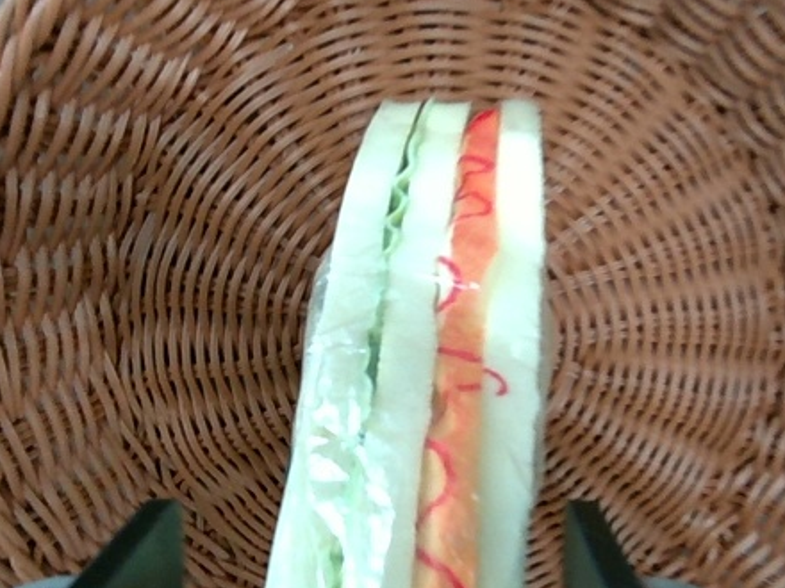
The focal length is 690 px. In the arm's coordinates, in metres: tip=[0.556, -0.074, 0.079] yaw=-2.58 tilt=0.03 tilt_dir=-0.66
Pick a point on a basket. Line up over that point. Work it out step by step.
Basket: at (771, 223)
Going straight down, the gripper lands at: (378, 515)
Offset right in the image ≈ 0.124 m
Offset up in the image ≈ 0.065 m
Image right, in the arm's axes = (cos(yaw), sin(yaw)) = (cos(-2.58), sin(-2.58)) = (-0.846, -0.533)
Image up, in the arm's axes = (-sin(yaw), cos(yaw)) = (0.533, -0.846)
Move = offset right * image right + offset up * image up = 0.124 * (-0.846, -0.533) + 0.065 * (0.533, -0.846) = (-0.070, -0.121) m
New position = tip + move = (0.556, -0.074) + (-0.070, -0.121) = (0.486, -0.195) m
Length of the move = sqrt((-0.070)^2 + (-0.121)^2) = 0.140 m
Lined up before moving (within 0.02 m)? 0.140 >= 0.02, so no
